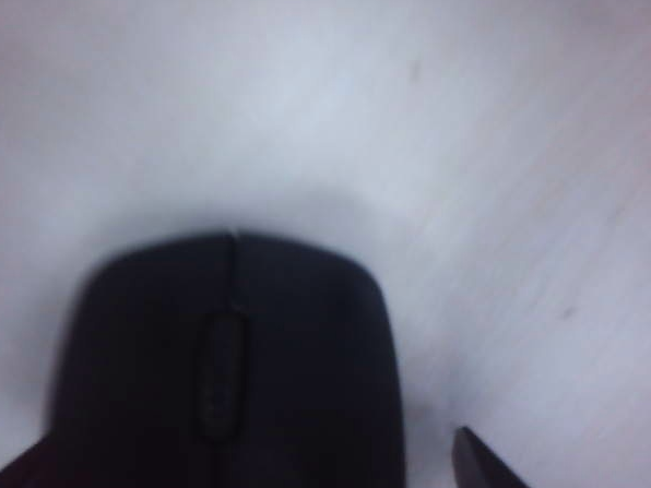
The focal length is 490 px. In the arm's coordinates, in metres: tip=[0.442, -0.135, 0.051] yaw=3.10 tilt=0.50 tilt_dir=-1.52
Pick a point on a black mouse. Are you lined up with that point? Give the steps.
Black mouse: at (236, 366)
Going straight down, the gripper lands at: (262, 434)
Offset right in the picture: about -0.005 m
Offset up in the picture: about 0.014 m
Picture right, in the arm's axes = (cos(yaw), sin(yaw)) = (cos(3.10), sin(3.10)) = (-0.999, 0.042)
Picture up, in the arm's axes = (-sin(yaw), cos(yaw)) = (-0.042, -0.999)
Move = offset right * picture right + offset up * picture up = -0.005 * (-0.999, 0.042) + 0.014 * (-0.042, -0.999) = (0.004, -0.014) m
Goal = tip + move = (0.442, -0.135) + (0.004, -0.014) = (0.446, -0.149) m
Length of the move = sqrt(0.004^2 + (-0.014)^2) = 0.015 m
Lined up (within 0.02 m)? 0.015 < 0.02, so yes
